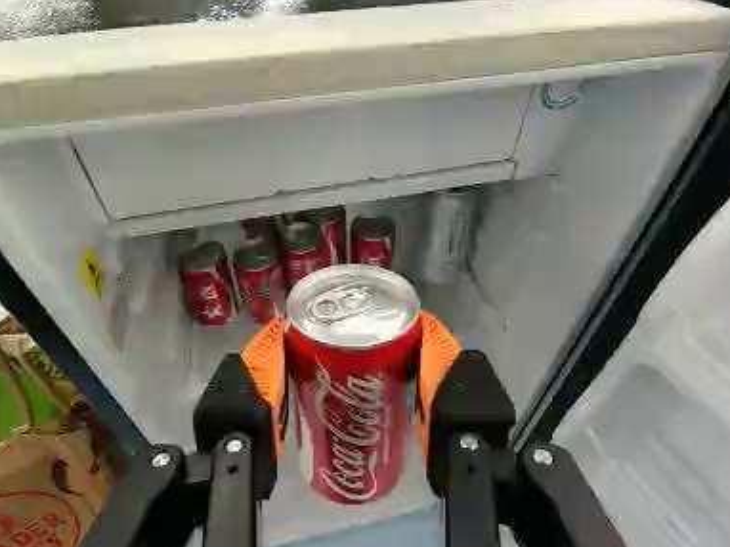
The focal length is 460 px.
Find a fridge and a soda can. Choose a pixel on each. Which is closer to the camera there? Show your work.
Fridge: at (698, 284), depth ~ 25.4 cm
Soda can: at (205, 278), depth ~ 52.0 cm
Depths: 25.4 < 52.0
Closer: fridge
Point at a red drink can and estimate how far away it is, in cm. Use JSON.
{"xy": [337, 230], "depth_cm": 55.6}
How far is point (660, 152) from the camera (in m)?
0.299
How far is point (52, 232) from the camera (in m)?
0.272
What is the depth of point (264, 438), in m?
0.134
